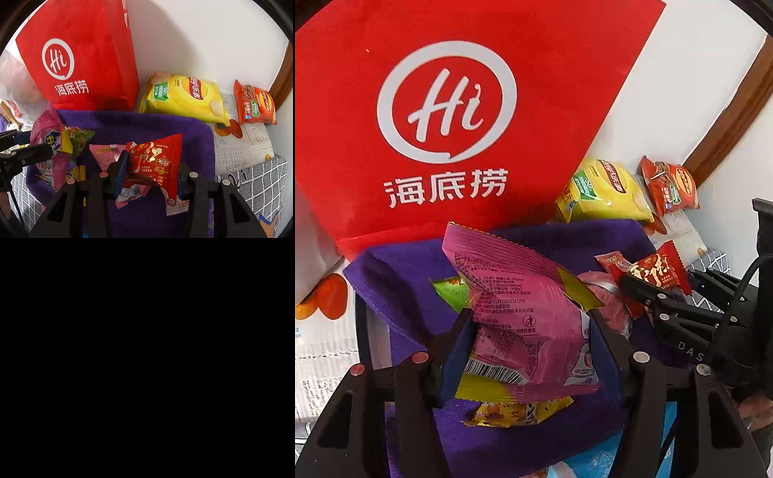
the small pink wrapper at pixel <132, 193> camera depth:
4.9 inches
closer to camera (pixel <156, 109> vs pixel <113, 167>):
Pixel <113, 167>
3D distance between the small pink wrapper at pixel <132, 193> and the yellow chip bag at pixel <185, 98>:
7.1 inches
